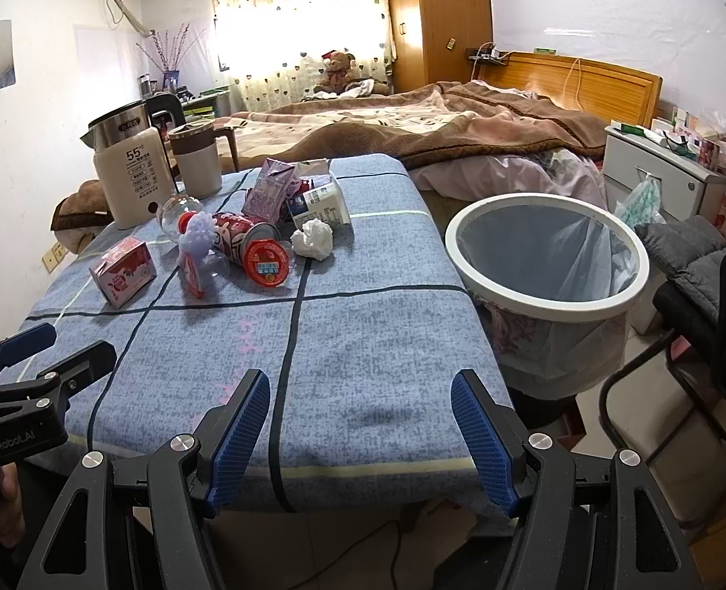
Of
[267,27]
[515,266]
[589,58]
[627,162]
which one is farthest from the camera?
[267,27]

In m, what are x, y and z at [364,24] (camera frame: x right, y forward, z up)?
(0.027, 2.167, 2.338)

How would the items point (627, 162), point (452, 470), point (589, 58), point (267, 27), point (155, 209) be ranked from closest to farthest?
point (452, 470)
point (155, 209)
point (627, 162)
point (589, 58)
point (267, 27)

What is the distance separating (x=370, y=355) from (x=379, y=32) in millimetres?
3036

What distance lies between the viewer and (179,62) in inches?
79.81

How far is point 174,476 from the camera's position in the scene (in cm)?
6.1

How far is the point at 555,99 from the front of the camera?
1303 mm

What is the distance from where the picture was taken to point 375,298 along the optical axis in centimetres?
27.8

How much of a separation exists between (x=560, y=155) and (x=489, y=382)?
3.099ft

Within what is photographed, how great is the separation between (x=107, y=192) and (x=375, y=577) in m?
0.884

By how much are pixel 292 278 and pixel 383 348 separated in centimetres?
12.8

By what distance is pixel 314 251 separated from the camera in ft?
1.083

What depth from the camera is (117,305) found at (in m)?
0.301

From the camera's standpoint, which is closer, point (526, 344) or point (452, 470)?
point (452, 470)

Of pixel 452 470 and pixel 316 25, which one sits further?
pixel 316 25

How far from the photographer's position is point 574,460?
0.227 ft

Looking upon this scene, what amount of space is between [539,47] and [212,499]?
7.542ft

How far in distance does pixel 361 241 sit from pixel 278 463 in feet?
0.818

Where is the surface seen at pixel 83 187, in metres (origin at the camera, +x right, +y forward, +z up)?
(-0.809, 0.668, 0.311)

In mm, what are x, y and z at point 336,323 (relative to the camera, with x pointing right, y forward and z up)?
(-21, 261, -22)

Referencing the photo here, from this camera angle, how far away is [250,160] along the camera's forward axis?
0.763 meters

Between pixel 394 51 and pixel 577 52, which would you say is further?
pixel 394 51

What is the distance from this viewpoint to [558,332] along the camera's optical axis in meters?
0.265
